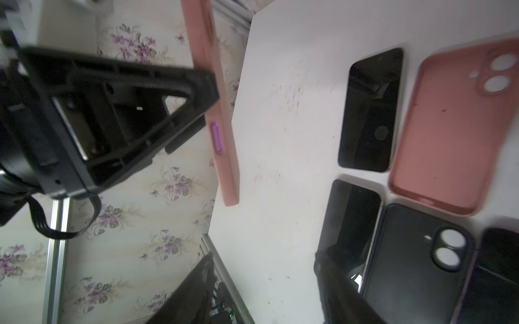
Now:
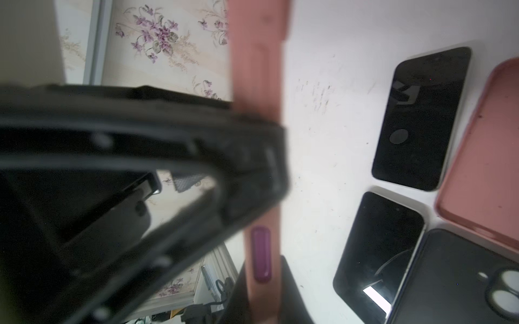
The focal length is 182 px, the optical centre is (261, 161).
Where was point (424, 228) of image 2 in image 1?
[381, 205]
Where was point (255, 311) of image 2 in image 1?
moved
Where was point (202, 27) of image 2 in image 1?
[179, 42]
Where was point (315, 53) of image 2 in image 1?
[285, 60]
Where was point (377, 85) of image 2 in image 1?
[337, 85]
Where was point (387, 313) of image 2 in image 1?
[360, 284]
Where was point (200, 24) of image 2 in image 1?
[177, 39]
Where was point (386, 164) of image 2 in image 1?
[348, 153]
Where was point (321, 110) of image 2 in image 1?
[293, 111]
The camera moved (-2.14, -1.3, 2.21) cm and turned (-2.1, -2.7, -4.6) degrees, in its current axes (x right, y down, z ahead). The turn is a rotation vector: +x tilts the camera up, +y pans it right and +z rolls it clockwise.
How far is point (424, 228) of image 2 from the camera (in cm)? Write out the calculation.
Same point in image 1: (381, 205)
Lens distortion: small
Corrected for the turn = (381, 205) rotated by (2.1, 2.7, 4.6) degrees = (389, 209)
Shift in x = 389 - 424 = -35 px
Pixels from centre = 389 - 261 = 128 px
Depth = (focal length * move right - pixels from centre * move ahead) / shift = (182 * (-2.14) - 128 * 2.21) / (-35) = (-389.48 - 282.88) / (-35) = -672.36 / (-35) = 19.2 cm
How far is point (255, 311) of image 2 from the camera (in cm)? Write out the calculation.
Same point in image 1: it moved, so can't triangulate
Depth by eye: about 6.2 cm
